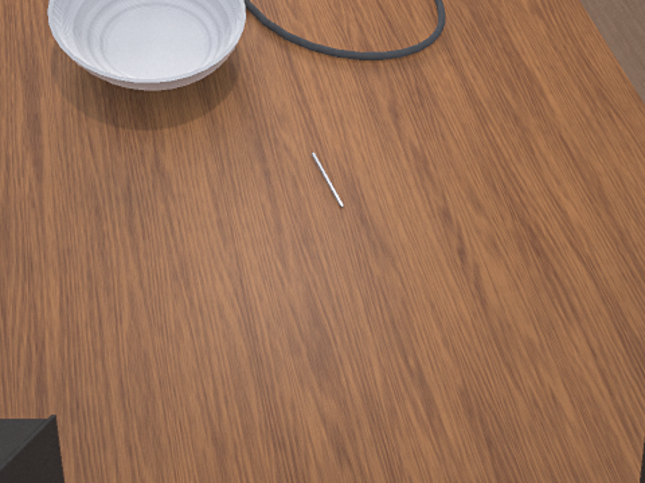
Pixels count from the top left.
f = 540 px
In this image, the depth of the spot at pixel (406,329) is roughly 33.3 cm.
The camera's distance to the bowl at (148,38) comes out to 40.2 cm.
Measured point to point, the spot at pixel (629,85) and the bowl at (148,38) are 38.8 cm apart.
From the viewpoint of this photo, the spot at pixel (629,85) is 44.7 cm away.
Measured from the camera, the farther of the spot at pixel (579,157) and the spot at pixel (532,446) is the spot at pixel (579,157).
The photo places the spot at pixel (415,226) at a depth of 36.5 cm.
From where the picture was taken, the spot at pixel (582,466) is about 31.0 cm away.
